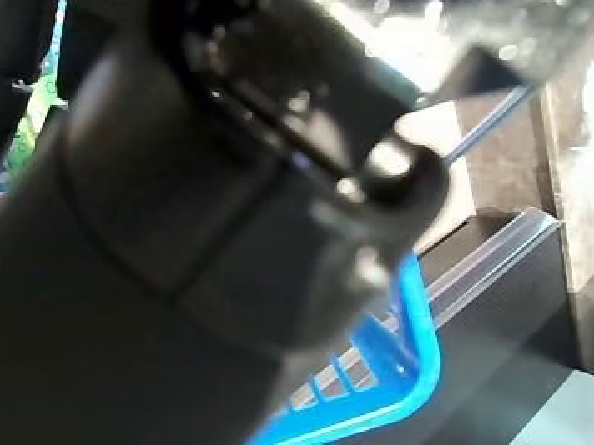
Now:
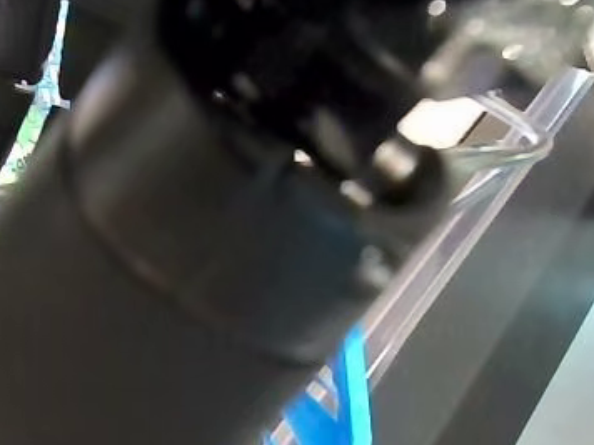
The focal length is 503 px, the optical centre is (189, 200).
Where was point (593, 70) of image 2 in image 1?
[559, 218]
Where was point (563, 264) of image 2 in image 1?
[494, 390]
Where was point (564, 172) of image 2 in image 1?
[512, 305]
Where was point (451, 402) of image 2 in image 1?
out of view
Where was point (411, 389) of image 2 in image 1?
out of view
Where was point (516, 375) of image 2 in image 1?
out of view
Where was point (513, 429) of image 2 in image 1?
out of view
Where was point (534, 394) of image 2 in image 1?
out of view
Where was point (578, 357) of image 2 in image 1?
out of view
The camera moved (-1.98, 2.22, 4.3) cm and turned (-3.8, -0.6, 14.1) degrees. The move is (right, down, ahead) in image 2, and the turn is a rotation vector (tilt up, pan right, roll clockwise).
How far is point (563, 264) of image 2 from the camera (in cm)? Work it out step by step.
Same point in image 1: (494, 390)
Lens distortion: small
Without the rotation = (494, 390) rotated by (3.8, 0.6, -14.1) degrees = (529, 275)
Parallax in x = 529 - 563 = -34 px
Pixels from centre = 529 - 189 = 340 px
Depth = (focal length * move right - pixels from centre * move ahead) / parallax = (503 * (-1.98) - 340 * 4.3) / (-34) = (-995.94 - 1462) / (-34) = -2457.94 / (-34) = 72.3 cm
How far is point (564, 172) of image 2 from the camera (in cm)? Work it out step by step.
Same point in image 1: (512, 305)
Lens distortion: small
Without the rotation = (512, 305) rotated by (3.8, 0.6, -14.1) degrees = (529, 189)
Parallax in x = 529 - 564 = -35 px
Pixels from centre = 529 - 189 = 340 px
Depth = (focal length * move right - pixels from centre * move ahead) / parallax = (503 * (-1.98) - 340 * 4.3) / (-35) = (-995.94 - 1462) / (-35) = -2457.94 / (-35) = 70.2 cm
